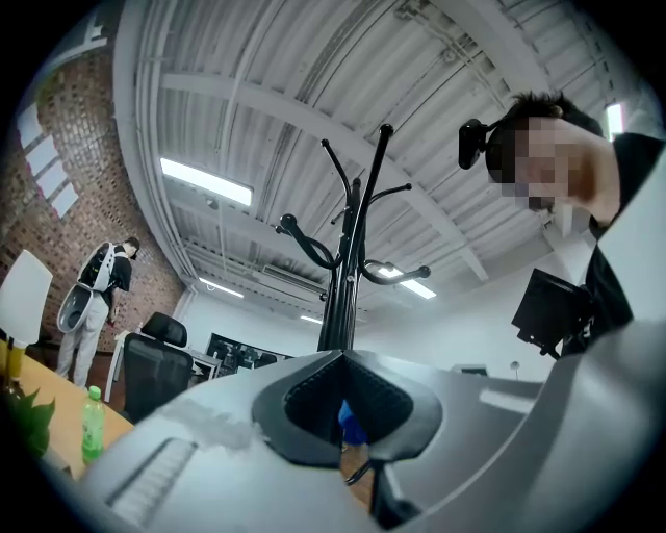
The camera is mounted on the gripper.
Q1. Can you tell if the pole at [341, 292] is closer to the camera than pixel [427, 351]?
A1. Yes

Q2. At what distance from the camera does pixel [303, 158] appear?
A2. 1.47 m

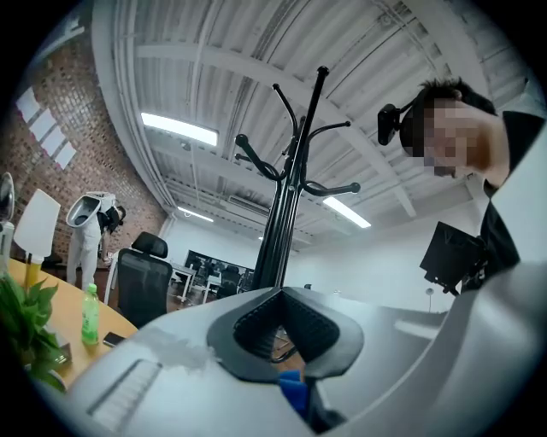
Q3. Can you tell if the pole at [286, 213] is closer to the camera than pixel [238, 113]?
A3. Yes

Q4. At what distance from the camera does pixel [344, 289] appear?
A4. 2.96 m

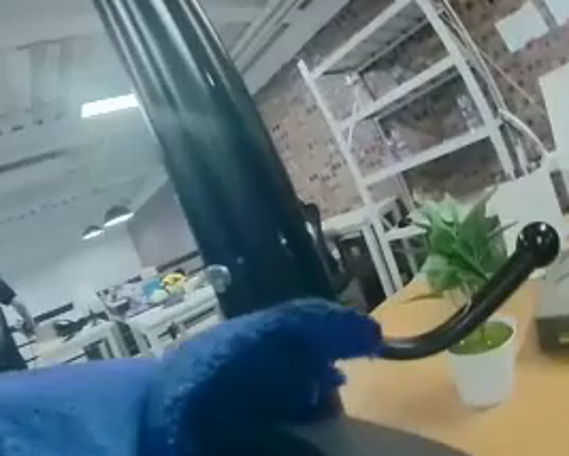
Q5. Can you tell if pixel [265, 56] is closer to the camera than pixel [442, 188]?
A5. No

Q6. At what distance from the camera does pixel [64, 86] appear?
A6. 2.47 m

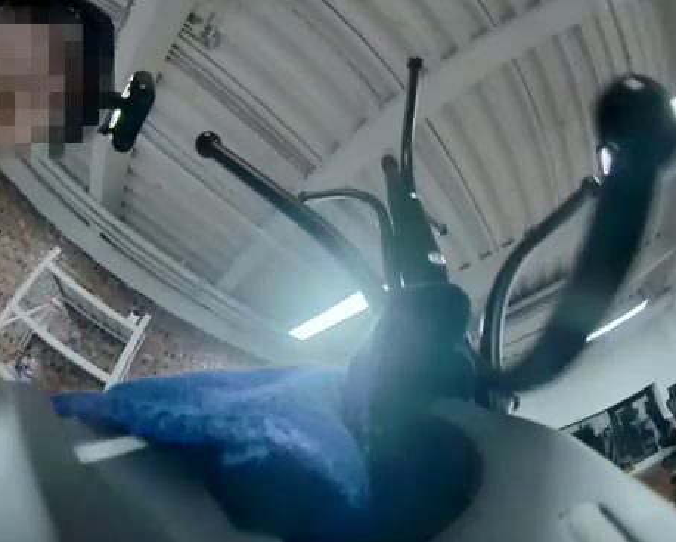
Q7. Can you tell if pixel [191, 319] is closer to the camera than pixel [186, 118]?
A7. No

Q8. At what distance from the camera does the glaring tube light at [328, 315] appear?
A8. 1.88 m

